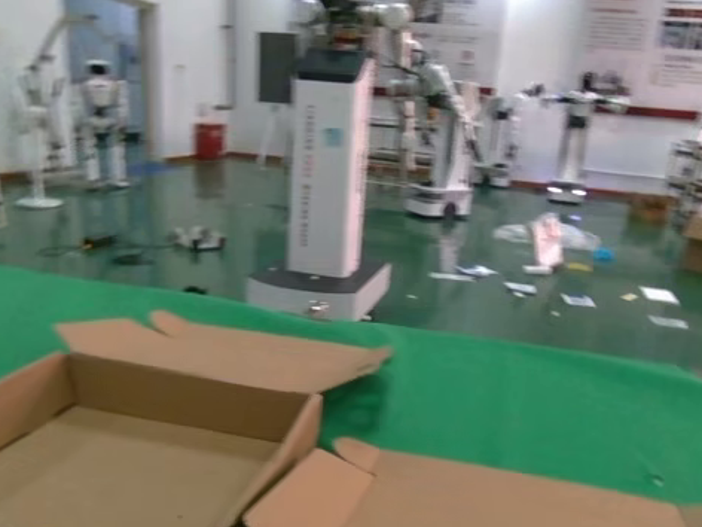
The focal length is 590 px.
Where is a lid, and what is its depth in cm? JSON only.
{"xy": [241, 358], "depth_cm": 63.5}
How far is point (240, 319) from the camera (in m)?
0.77
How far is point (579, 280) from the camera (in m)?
3.99
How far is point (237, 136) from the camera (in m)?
7.27
